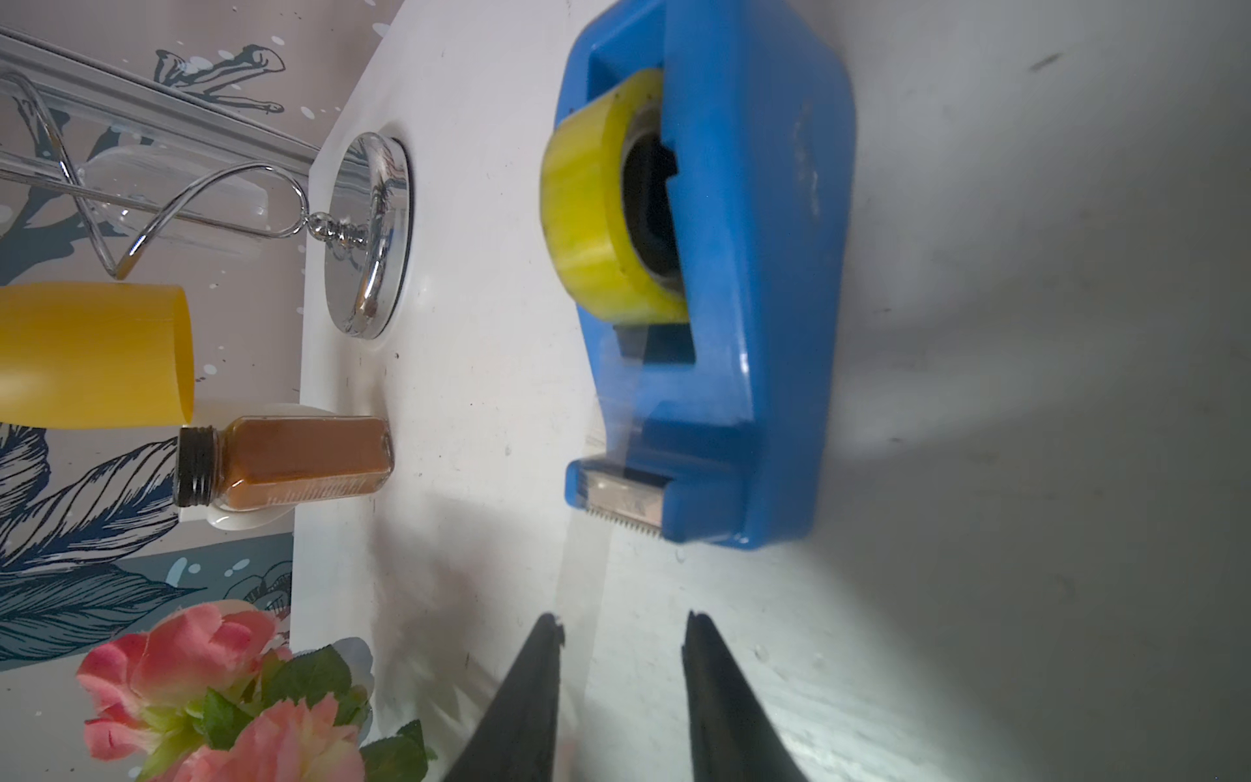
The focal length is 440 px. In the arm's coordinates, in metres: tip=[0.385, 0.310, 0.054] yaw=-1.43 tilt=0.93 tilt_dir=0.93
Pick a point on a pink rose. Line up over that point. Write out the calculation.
Pink rose: at (293, 745)
Where the gripper would land: (726, 593)
Offset right in the picture ≈ -0.136 m
Offset up in the picture ≈ -0.063 m
Picture right, in the arm's axes = (cos(yaw), sin(yaw)) = (cos(-1.43), sin(-1.43)) = (0.140, -0.990)
Picture up, in the arm's axes = (-sin(yaw), cos(yaw)) = (0.990, 0.140)
Move = offset right · picture right + offset up · picture up = -0.136 · (0.140, -0.990) + (-0.063) · (0.990, 0.140) = (-0.081, 0.126) m
Goal = tip + move = (0.385, 0.310) + (-0.081, 0.126) = (0.304, 0.436) m
Distance to move = √((-0.081)² + 0.126²) = 0.150 m
Lined up already (within 0.02 m)? 0.150 ≥ 0.02, so no
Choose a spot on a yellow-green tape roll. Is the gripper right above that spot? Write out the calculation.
Yellow-green tape roll: at (610, 281)
Where the gripper would land: (726, 593)
Offset right in the picture ≈ 0.012 m (measured parallel to the ground, though from here the point appears left of the landing spot)
Offset up in the picture ≈ 0.067 m
Picture right, in the arm's axes = (cos(yaw), sin(yaw)) = (cos(-1.43), sin(-1.43)) = (0.140, -0.990)
Picture up, in the arm's axes = (-sin(yaw), cos(yaw)) = (0.990, 0.140)
Move = offset right · picture right + offset up · picture up = 0.012 · (0.140, -0.990) + 0.067 · (0.990, 0.140) = (0.068, -0.002) m
Goal = tip + move = (0.385, 0.310) + (0.068, -0.002) = (0.453, 0.308) m
Distance to move = √(0.068² + (-0.002)²) = 0.068 m
Lined up (within 0.02 m)? 0.068 ≥ 0.02, so no
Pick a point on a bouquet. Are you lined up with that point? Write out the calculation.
Bouquet: at (232, 709)
Where the gripper would land: (726, 593)
Offset right in the picture ≈ -0.236 m
Offset up in the picture ≈ -0.085 m
Picture right, in the arm's axes = (cos(yaw), sin(yaw)) = (cos(-1.43), sin(-1.43)) = (0.140, -0.990)
Picture up, in the arm's axes = (-sin(yaw), cos(yaw)) = (0.990, 0.140)
Move = offset right · picture right + offset up · picture up = -0.236 · (0.140, -0.990) + (-0.085) · (0.990, 0.140) = (-0.117, 0.222) m
Goal = tip + move = (0.385, 0.310) + (-0.117, 0.222) = (0.268, 0.532) m
Distance to move = √((-0.117)² + 0.222²) = 0.251 m
Lined up (within 0.02 m)? 0.251 ≥ 0.02, so no
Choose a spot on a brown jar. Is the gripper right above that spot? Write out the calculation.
Brown jar: at (275, 460)
Where the gripper would land: (726, 593)
Offset right in the picture ≈ -0.261 m
Offset up in the picture ≈ 0.031 m
Picture right, in the arm's axes = (cos(yaw), sin(yaw)) = (cos(-1.43), sin(-1.43)) = (0.140, -0.990)
Picture up, in the arm's axes = (-sin(yaw), cos(yaw)) = (0.990, 0.140)
Move = offset right · picture right + offset up · picture up = -0.261 · (0.140, -0.990) + 0.031 · (0.990, 0.140) = (-0.006, 0.263) m
Goal = tip + move = (0.385, 0.310) + (-0.006, 0.263) = (0.379, 0.573) m
Distance to move = √((-0.006)² + 0.263²) = 0.263 m
Lined up (within 0.02 m)? 0.263 ≥ 0.02, so no
